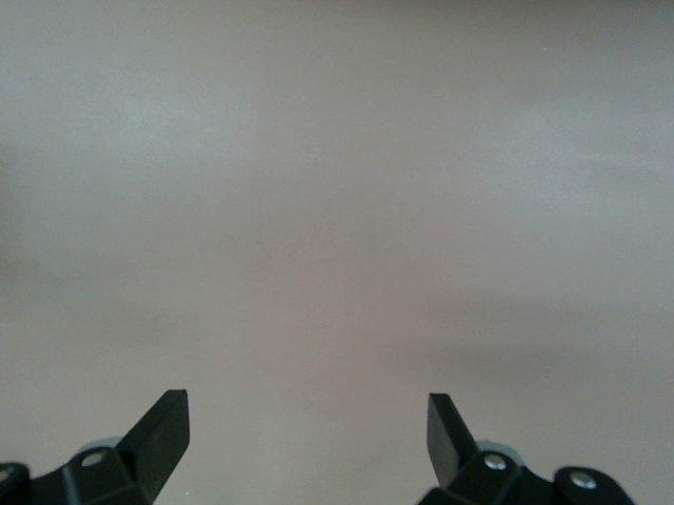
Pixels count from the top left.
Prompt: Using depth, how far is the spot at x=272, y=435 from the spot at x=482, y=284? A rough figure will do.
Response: 381mm

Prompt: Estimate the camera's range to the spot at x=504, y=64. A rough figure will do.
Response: 527mm

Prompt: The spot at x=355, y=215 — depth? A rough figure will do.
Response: 558mm

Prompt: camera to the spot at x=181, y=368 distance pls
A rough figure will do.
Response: 593mm

